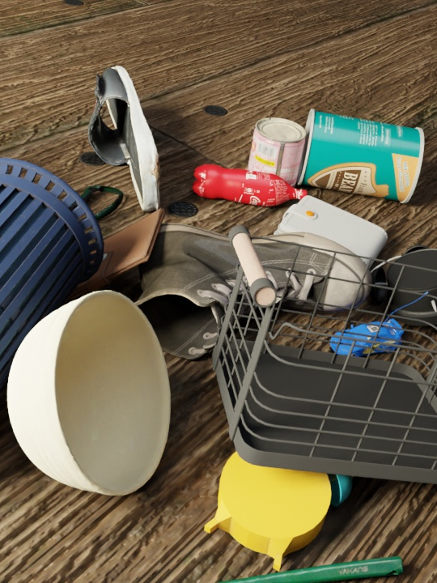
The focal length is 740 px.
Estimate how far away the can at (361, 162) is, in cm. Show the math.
Edge pixels: (306, 147), (421, 167)
Actual size parallel to the image plane ≈ 15.3 cm
Size in pixels = √((421 − 306)² + (167 − 147)²) = 117 px
Distance from the camera = focal length × actual size ÷ size in pixels = 740 × 15.3 ÷ 117 = 96.8 cm
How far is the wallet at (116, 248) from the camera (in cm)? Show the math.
Edge pixels: (68, 299), (164, 210)
Actual size parallel to the image plane ≈ 12.7 cm
Size in pixels = √((164 − 68)² + (299 − 210)²) = 131 px
Distance from the camera = focal length × actual size ÷ size in pixels = 740 × 12.7 ÷ 131 = 71.7 cm
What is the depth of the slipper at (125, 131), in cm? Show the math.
Edge pixels: (100, 73), (152, 212)
Actual size parallel to the image plane ≈ 18.3 cm
Size in pixels = √((152 − 100)² + (212 − 73)²) = 148 px
Distance from the camera = focal length × actual size ÷ size in pixels = 740 × 18.3 ÷ 148 = 91.5 cm
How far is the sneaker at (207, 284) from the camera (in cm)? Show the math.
Edge pixels: (140, 279), (368, 294)
Actual size parallel to the image plane ≈ 22.0 cm
Size in pixels = √((368 − 140)² + (294 − 279)²) = 228 px
Distance from the camera = focal length × actual size ÷ size in pixels = 740 × 22.0 ÷ 228 = 71.4 cm
